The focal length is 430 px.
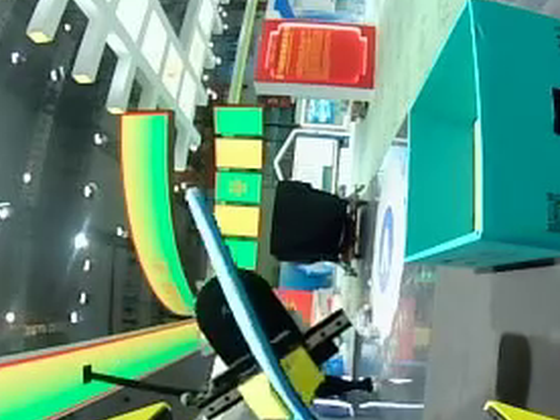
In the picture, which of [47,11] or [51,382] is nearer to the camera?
[47,11]

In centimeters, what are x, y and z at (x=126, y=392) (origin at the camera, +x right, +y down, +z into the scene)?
(-316.4, 354.2, 769.5)

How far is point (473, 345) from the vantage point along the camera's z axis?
690 mm

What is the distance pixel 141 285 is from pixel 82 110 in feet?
11.958

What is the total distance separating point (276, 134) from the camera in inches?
321.58

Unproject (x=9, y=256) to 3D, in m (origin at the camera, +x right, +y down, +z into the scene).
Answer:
(-3.910, 0.544, 5.279)

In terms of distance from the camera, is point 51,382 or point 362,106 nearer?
point 51,382

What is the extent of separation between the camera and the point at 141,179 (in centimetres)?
753.8

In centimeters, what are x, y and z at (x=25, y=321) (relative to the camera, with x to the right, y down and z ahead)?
(-390.7, 154.6, 554.7)

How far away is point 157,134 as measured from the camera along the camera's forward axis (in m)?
7.374

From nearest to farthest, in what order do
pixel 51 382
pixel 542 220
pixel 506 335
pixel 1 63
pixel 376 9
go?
pixel 542 220 < pixel 506 335 < pixel 1 63 < pixel 51 382 < pixel 376 9

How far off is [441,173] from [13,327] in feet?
21.179

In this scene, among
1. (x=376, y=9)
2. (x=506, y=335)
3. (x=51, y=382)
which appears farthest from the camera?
(x=376, y=9)

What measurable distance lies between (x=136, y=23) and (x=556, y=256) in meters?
7.952

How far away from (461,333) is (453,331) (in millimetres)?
52

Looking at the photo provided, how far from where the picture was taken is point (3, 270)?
16.920 ft

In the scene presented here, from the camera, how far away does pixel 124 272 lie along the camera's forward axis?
25.717ft

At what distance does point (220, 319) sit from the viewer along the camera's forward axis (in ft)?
1.077

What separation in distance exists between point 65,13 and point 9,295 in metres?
4.294

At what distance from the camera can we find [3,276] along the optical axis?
5.157m

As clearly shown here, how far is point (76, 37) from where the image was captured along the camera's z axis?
236.80 inches

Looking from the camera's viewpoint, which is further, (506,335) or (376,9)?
(376,9)

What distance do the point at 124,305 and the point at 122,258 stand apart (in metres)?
0.933
